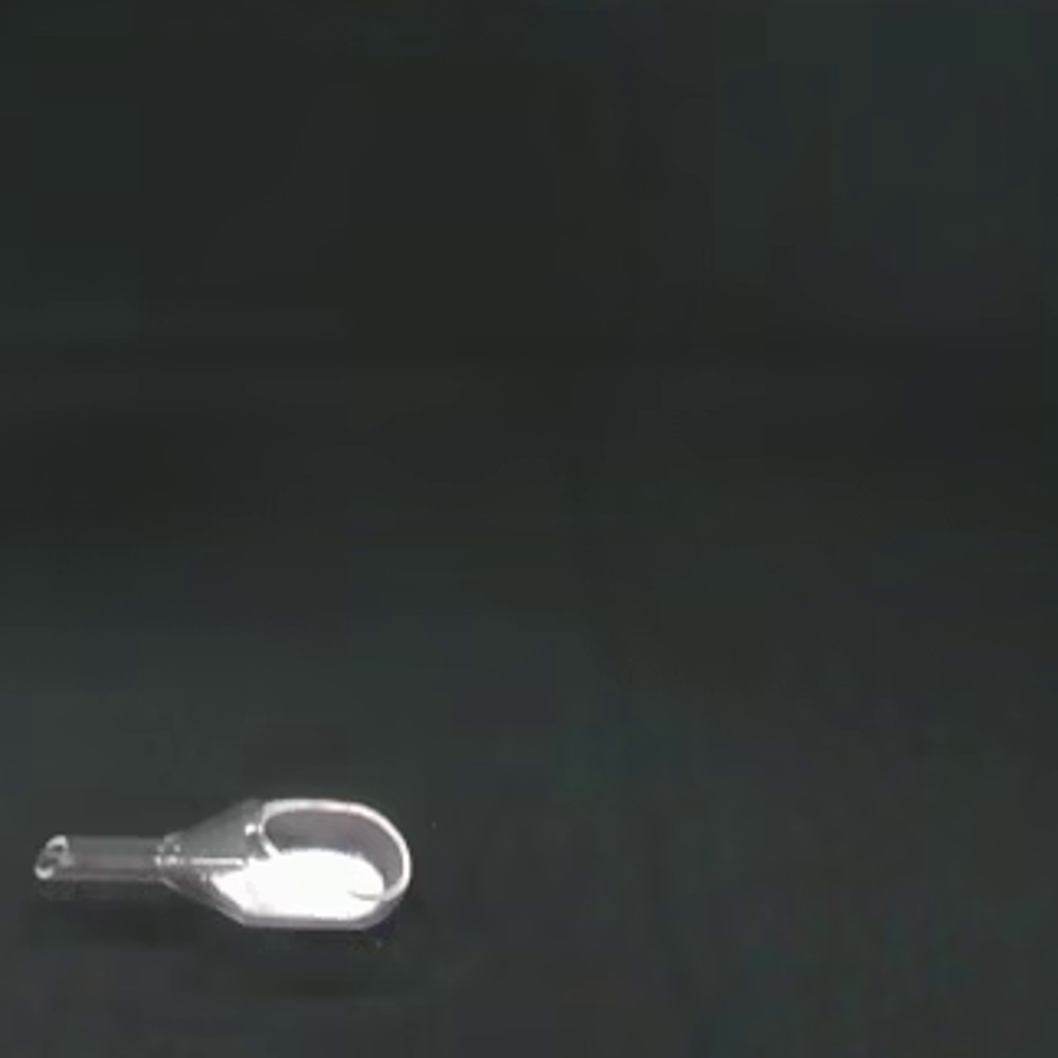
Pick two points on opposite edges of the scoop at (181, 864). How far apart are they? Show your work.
Actual size ~ 10.8 cm
Edges: (37, 864), (411, 864)
Apparent size = 411 - 37 = 374 px
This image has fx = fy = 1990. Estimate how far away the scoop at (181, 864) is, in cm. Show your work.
Depth = focal length * actual size / apparent size = 1990 * 10.8 / 374 = 57.5 cm
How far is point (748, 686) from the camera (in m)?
0.654
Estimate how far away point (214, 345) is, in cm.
77.0
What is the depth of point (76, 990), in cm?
55.1
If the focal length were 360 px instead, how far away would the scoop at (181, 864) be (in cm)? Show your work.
Depth = focal length * actual size / apparent size = 360 * 10.8 / 374 = 10.4 cm
